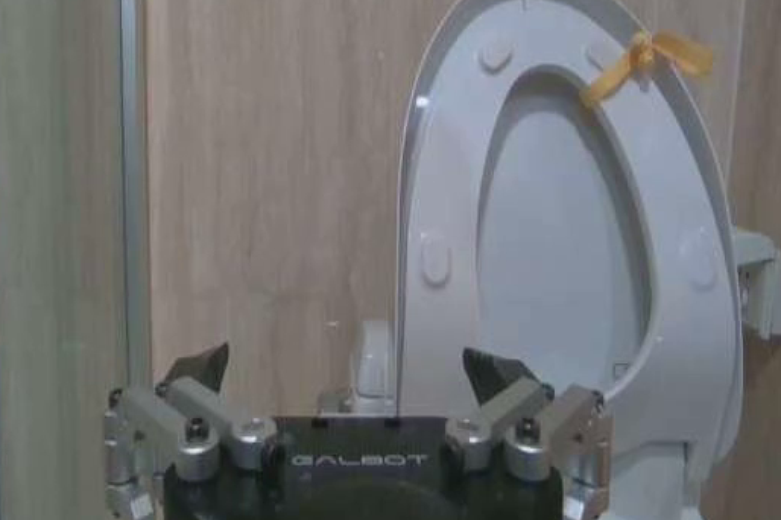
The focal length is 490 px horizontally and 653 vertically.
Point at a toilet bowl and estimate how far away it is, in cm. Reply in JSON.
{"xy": [564, 230], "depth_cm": 59.0}
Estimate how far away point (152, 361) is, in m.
0.88
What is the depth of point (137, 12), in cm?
80.5
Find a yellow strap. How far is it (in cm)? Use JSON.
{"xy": [693, 58], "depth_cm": 54.0}
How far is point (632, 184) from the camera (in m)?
0.55
